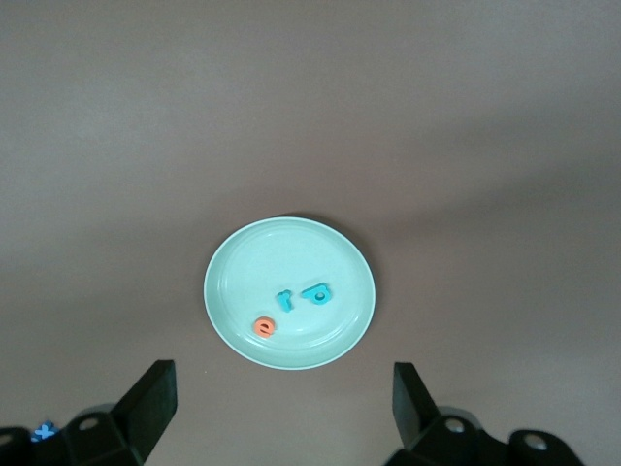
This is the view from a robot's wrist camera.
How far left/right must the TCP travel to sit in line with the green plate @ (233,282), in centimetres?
left: 8.2 cm
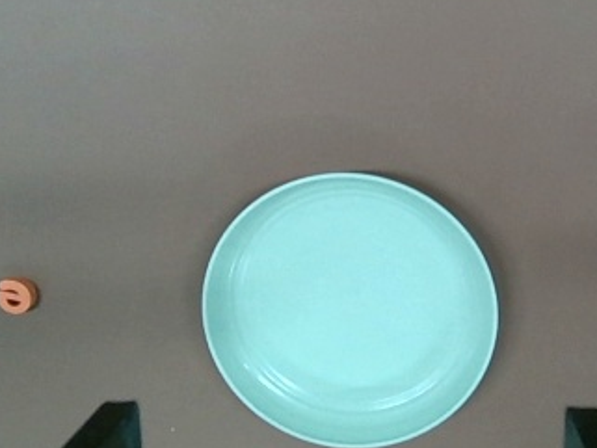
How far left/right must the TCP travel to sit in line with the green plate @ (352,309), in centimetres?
left: 2.4 cm
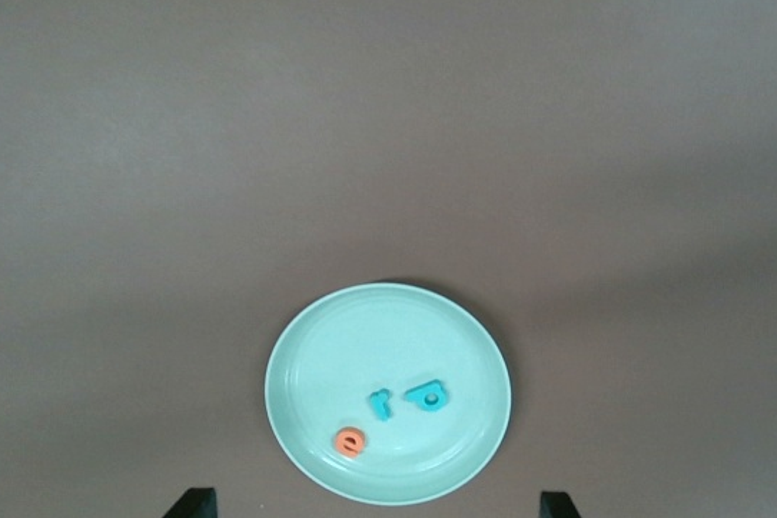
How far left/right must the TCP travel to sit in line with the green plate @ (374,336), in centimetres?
left: 2.4 cm
